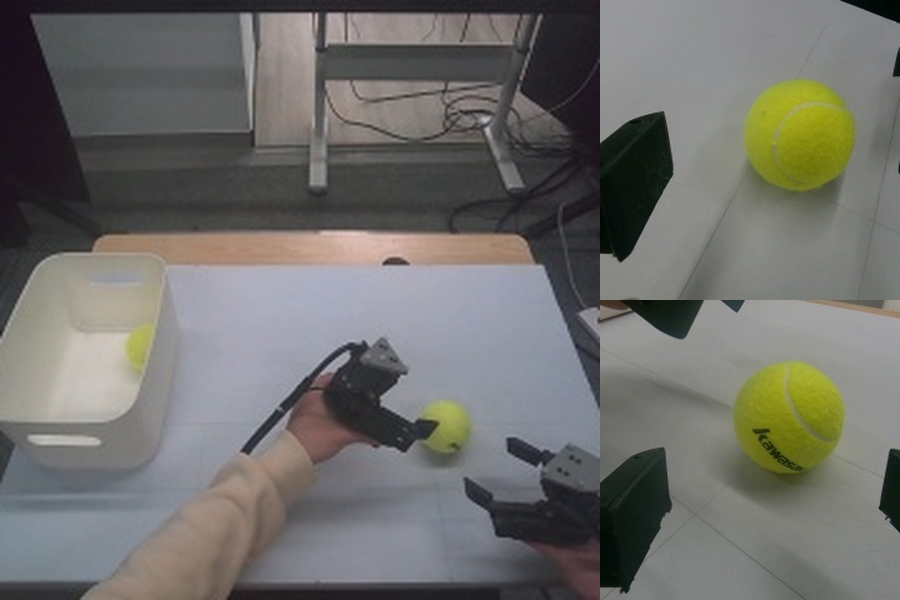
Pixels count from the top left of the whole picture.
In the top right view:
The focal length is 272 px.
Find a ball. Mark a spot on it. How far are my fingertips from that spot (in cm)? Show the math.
Where the fingertips would meet: at (780, 138), depth ≈ 10.8 cm
Ball: at (799, 134), depth ≈ 13.7 cm
Ahead = object depth - fingertip depth = 13.7 - 10.8 = 2.9 cm
Right of the fingertips ≈ 1.1 cm
Down from the fingertips ≈ -0.3 cm
Distance = sqrt(ahead^2 + right^2 + down^2) = sqrt(2.9^2 + 1.1^2 + (-0.3)^2) = 3.1 cm
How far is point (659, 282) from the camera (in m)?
0.143
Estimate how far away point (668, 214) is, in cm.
16.2
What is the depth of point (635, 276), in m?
0.142
